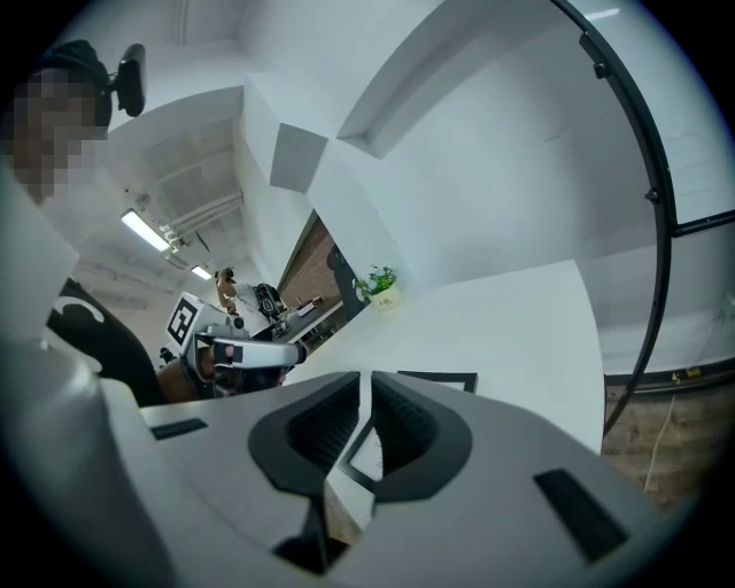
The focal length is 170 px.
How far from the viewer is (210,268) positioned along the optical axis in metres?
3.740

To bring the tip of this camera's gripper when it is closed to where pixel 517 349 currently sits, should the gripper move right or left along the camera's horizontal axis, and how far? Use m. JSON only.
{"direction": "right", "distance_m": 0.247}

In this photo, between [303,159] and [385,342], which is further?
[303,159]

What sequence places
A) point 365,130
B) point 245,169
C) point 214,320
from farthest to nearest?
point 245,169
point 365,130
point 214,320

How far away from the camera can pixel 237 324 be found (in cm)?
22.0

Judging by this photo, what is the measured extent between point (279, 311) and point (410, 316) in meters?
1.769

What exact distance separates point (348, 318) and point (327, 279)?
0.607 metres

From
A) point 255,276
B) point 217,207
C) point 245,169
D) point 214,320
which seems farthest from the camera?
point 255,276

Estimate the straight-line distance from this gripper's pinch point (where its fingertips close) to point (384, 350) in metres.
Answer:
0.355

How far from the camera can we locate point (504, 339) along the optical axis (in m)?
0.253

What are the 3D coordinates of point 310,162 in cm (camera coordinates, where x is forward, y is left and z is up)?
(68.6, 26.6, 58.8)

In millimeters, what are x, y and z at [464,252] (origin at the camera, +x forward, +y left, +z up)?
(649, -396, 149)

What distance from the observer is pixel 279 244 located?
194.7 centimetres

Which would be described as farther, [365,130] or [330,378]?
[365,130]

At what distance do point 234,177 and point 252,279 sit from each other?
3.103 meters

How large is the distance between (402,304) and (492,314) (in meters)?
0.348

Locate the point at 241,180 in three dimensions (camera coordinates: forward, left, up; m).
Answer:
(1.857, 1.737, 1.486)

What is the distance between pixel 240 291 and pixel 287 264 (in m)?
0.723

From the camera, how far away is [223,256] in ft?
12.761

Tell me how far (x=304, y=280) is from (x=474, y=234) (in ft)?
7.321

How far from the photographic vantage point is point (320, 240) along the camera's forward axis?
149.3 centimetres

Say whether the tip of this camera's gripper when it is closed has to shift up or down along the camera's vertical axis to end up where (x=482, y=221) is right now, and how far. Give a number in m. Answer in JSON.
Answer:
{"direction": "up", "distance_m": 0.295}

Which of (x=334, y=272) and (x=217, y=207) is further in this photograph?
(x=217, y=207)

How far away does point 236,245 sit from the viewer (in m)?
3.881

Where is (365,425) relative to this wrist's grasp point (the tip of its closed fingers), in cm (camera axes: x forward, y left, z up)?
(14.1, -0.4, -17.7)

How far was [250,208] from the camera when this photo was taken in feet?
7.014

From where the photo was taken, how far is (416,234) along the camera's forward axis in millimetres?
762
